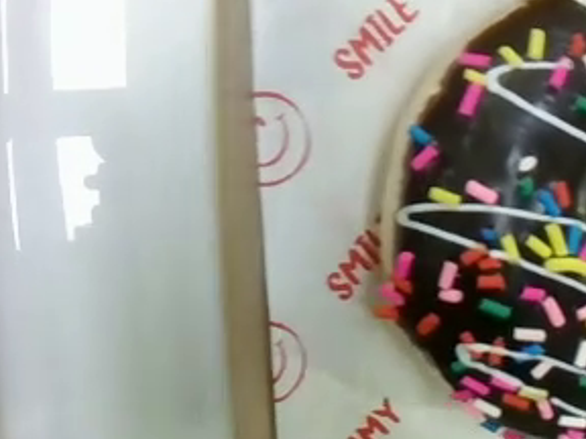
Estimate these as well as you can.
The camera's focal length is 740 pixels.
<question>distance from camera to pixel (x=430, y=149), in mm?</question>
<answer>121 mm</answer>
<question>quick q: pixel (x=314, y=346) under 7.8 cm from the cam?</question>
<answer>No</answer>
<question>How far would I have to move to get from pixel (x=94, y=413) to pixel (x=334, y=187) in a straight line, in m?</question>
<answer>0.066 m</answer>
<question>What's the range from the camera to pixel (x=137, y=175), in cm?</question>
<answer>14.0 cm</answer>
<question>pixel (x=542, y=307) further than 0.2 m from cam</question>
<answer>No</answer>
